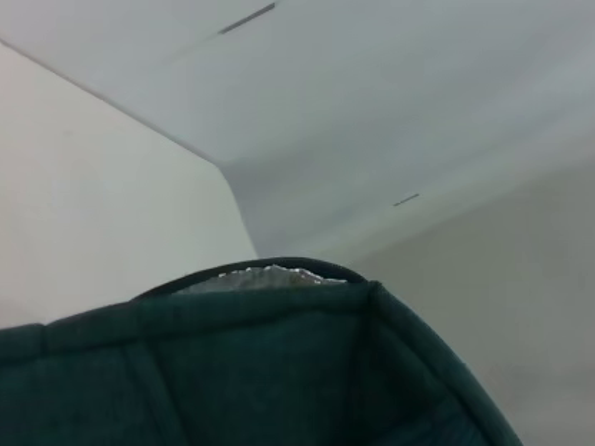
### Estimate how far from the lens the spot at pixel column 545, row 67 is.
About 35.5 inches.

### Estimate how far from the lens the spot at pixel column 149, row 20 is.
About 21.7 inches.

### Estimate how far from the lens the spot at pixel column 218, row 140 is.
About 30.6 inches.

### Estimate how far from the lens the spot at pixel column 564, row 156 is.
About 51.8 inches.

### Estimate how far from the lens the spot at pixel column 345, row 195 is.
About 42.7 inches.

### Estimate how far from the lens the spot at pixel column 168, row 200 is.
About 26.9 inches.

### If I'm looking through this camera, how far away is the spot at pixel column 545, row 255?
Somewhere near 54.1 inches.

